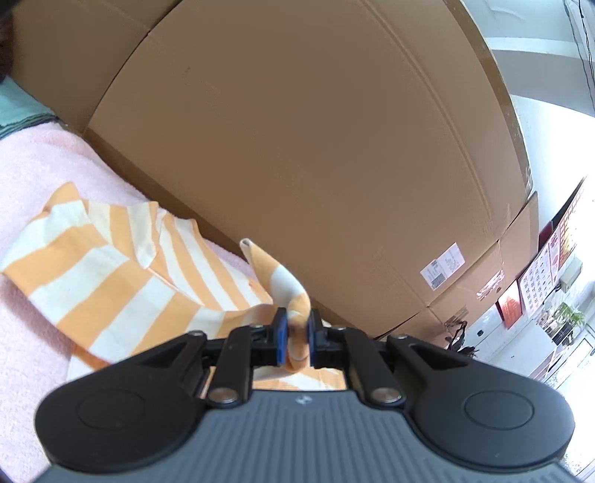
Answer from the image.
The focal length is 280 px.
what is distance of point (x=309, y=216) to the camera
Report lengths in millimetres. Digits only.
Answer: 378
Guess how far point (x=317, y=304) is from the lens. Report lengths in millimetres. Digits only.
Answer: 477
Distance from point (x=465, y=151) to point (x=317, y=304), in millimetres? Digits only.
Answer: 359
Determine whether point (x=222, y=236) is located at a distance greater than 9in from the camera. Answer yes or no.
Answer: Yes
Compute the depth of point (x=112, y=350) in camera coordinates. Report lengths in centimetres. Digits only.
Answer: 14.3
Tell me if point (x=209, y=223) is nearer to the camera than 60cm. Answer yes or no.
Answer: Yes
